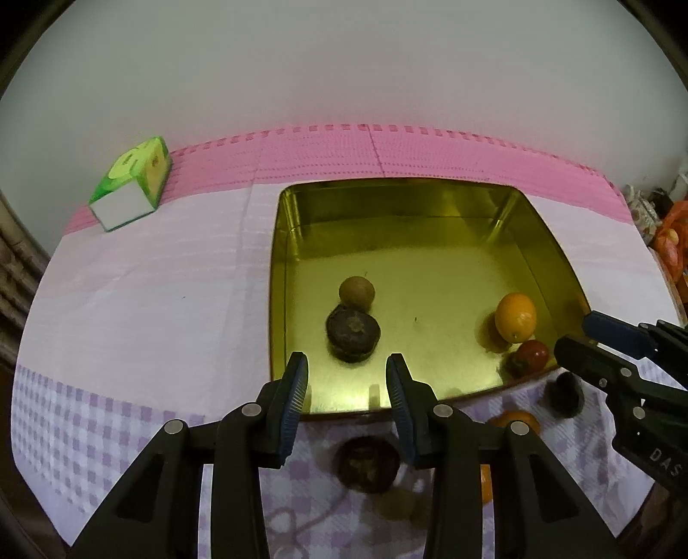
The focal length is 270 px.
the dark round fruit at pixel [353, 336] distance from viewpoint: 164 mm.
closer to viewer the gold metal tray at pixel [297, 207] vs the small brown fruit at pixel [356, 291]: The small brown fruit.
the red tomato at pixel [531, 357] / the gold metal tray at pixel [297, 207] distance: 225 mm.
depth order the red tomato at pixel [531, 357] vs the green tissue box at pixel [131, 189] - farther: The green tissue box.
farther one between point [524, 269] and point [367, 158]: Point [367, 158].
